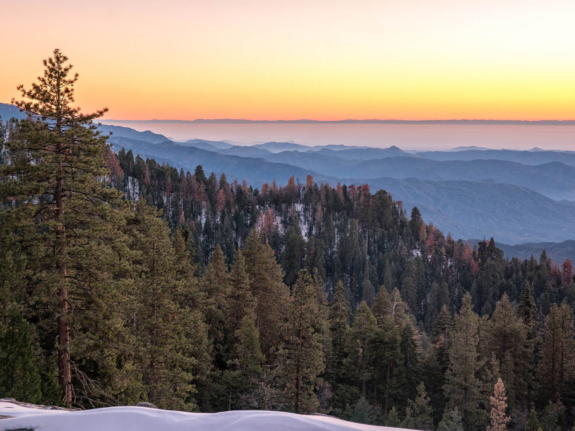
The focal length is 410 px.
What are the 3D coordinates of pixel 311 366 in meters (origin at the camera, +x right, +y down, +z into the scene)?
(1.75, 10.92, 29.75)

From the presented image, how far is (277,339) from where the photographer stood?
132 feet

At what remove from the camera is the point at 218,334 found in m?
37.2

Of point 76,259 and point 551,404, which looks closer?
point 76,259

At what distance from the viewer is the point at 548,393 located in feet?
151

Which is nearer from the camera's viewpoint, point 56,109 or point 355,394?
point 56,109

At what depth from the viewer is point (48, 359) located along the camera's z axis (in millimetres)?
17213

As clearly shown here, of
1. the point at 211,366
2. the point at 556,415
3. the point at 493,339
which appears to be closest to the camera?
the point at 211,366

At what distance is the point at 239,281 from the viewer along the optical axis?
37582 mm

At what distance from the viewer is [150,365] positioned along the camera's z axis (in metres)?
22.8

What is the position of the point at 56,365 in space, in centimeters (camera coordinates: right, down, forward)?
(-972, 634, 1725)

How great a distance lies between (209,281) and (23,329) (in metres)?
27.3

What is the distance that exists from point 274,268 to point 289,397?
18.4 m

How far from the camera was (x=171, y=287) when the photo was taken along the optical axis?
925 inches

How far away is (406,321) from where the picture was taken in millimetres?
54496

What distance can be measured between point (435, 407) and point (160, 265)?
41894 mm

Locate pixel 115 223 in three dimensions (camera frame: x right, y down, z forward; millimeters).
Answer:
(-6948, 318, 16573)

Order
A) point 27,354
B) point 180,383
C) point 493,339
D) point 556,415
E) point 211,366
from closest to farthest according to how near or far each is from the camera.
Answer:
point 27,354 < point 180,383 < point 211,366 < point 556,415 < point 493,339

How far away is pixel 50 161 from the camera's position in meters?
14.9

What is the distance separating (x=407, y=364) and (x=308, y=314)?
26.8m

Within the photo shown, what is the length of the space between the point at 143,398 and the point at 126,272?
6.76 m

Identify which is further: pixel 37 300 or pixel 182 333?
pixel 182 333

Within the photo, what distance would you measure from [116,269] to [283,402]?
19.0 metres
